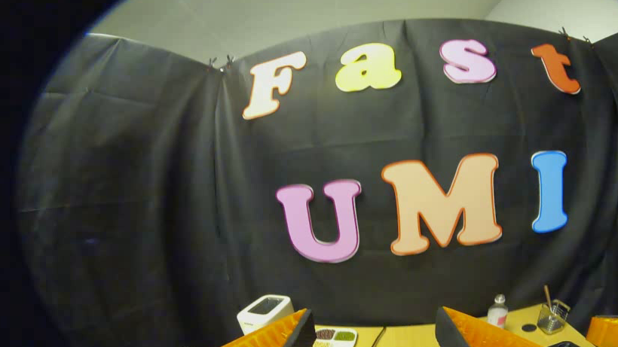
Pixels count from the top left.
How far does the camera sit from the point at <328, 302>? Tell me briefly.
The point at <328, 302> sits 711 mm from the camera.

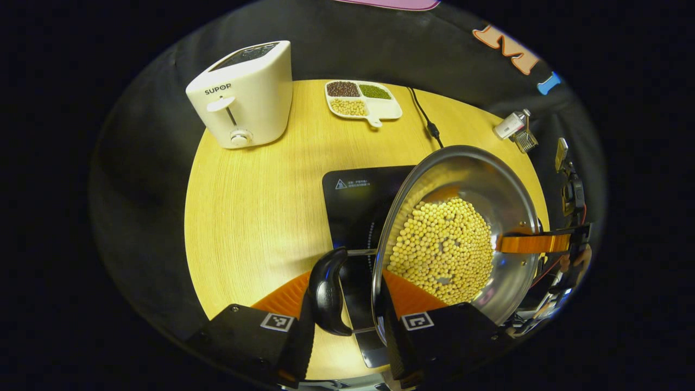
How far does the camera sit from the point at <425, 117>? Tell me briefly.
The point at <425, 117> sits 330 mm from the camera.

